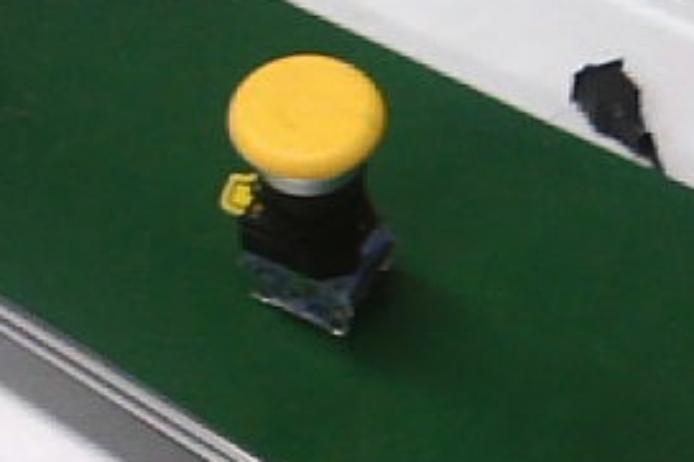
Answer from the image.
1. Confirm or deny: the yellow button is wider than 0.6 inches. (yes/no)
Yes.
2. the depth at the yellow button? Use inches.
11
